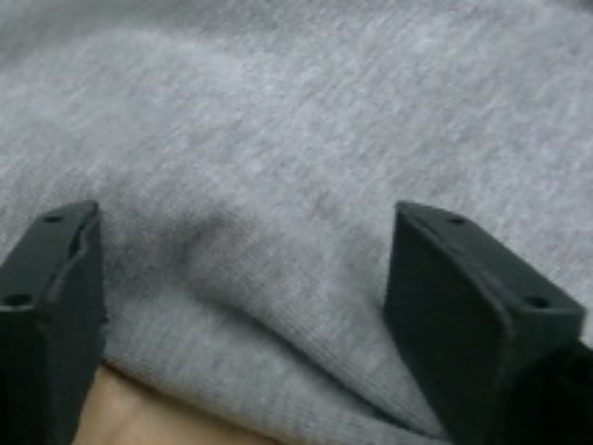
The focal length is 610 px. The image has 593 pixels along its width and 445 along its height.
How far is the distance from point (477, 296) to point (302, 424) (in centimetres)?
3.0

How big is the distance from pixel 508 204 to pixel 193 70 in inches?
2.49

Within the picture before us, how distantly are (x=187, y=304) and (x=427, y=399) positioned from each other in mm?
37

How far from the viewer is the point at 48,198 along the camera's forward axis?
3.78 inches

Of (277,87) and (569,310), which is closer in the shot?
(569,310)

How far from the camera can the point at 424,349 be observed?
0.09 m

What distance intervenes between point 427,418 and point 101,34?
0.10 m

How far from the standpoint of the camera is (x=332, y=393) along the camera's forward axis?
3.62 inches

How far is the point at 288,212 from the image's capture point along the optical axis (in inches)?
4.08

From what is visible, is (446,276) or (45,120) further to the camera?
(45,120)

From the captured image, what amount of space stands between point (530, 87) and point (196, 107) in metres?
0.07

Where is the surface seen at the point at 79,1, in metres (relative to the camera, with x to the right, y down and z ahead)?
(-0.046, -0.047, 0.122)

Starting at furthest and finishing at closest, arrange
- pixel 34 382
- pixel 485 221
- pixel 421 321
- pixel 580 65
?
pixel 580 65, pixel 485 221, pixel 421 321, pixel 34 382

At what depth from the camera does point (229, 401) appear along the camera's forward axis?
90mm

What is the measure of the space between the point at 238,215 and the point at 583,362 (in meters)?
0.05

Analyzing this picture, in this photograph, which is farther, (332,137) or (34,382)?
(332,137)

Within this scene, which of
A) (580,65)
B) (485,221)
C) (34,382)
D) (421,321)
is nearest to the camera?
(34,382)

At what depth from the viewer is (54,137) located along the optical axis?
10.3 centimetres

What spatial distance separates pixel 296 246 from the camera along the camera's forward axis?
10.0cm

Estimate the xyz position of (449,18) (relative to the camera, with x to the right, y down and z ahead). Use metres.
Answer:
(0.033, -0.045, 0.141)

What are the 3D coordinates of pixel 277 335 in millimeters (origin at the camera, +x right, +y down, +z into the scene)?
(-3, 18, 95)

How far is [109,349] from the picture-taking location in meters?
0.09

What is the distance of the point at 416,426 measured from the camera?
0.295 ft
